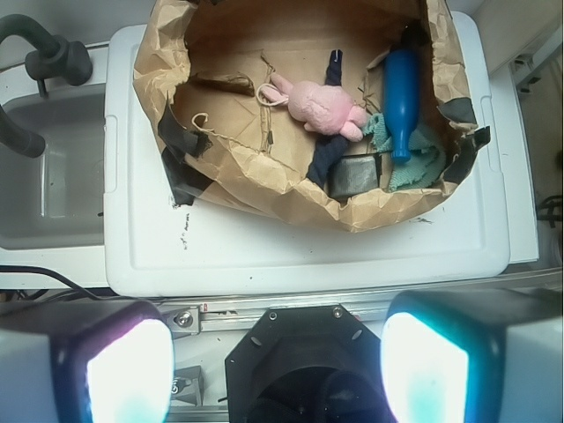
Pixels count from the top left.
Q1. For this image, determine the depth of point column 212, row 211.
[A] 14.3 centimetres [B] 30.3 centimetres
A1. B

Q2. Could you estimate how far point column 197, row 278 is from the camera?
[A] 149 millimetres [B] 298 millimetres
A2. B

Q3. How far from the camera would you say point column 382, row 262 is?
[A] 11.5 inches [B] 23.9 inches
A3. A

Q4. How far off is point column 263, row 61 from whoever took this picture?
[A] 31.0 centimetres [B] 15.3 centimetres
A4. A

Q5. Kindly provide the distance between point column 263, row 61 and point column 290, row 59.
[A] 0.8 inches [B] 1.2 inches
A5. B

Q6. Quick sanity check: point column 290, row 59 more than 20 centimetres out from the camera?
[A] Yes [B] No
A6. A

